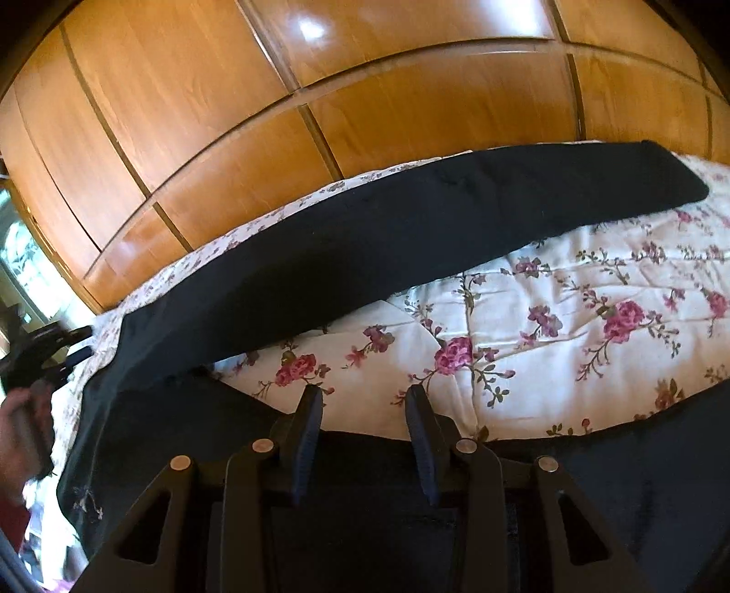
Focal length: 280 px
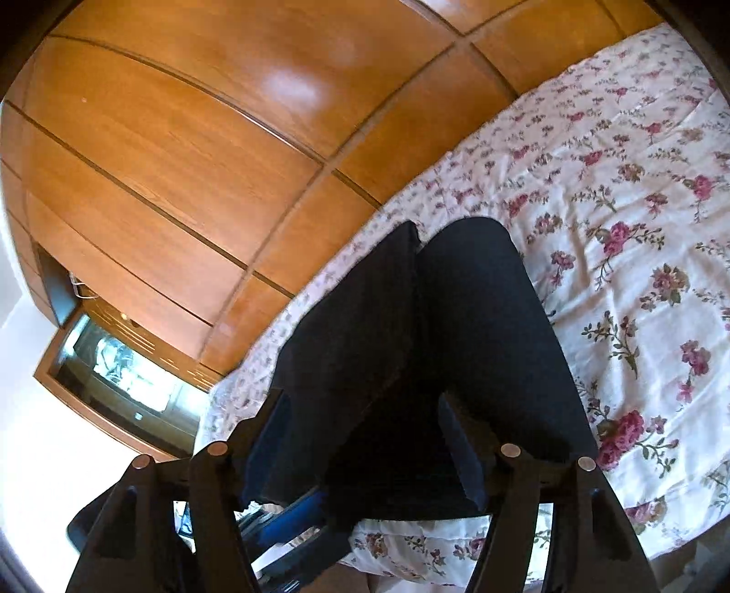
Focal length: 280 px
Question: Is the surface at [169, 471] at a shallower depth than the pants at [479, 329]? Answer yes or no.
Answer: Yes

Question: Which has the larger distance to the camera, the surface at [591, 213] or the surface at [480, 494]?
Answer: The surface at [591, 213]

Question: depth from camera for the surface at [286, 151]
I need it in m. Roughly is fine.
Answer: Approx. 0.50 metres

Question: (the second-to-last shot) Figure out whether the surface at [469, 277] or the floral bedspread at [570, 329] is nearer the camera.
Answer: The floral bedspread at [570, 329]

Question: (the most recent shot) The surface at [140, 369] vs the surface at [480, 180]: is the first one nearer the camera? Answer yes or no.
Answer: No

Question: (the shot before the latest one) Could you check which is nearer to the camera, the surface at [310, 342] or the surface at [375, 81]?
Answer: The surface at [310, 342]

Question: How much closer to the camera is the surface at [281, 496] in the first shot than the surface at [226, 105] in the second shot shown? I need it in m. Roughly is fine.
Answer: 0.35 metres

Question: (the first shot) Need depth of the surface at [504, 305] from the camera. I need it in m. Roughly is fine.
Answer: Approx. 0.13 metres

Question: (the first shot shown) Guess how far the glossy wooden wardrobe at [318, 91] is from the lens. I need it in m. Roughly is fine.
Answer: Approx. 0.29 metres

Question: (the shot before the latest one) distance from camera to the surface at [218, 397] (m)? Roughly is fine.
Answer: Approx. 0.17 metres

